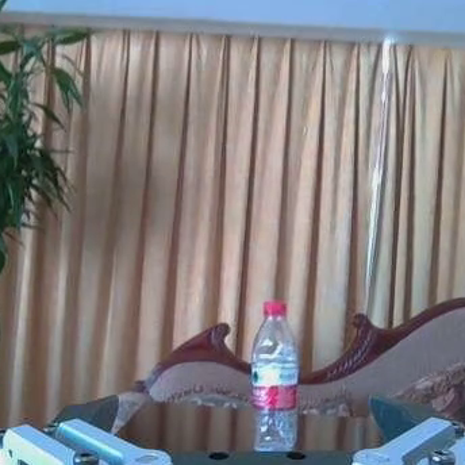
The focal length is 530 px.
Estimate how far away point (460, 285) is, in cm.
268.2
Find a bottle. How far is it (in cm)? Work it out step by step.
Position in the image: (275, 349)
Edges: (252, 375), (298, 375)
Size in the image = 298 - 252 = 46 px
Physical size ~ 6.3 cm
Depth = focal length * physical size / size in the image = 530 * 6.3 / 46 = 72.6 cm
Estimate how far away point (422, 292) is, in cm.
270.3
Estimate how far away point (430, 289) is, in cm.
271.9
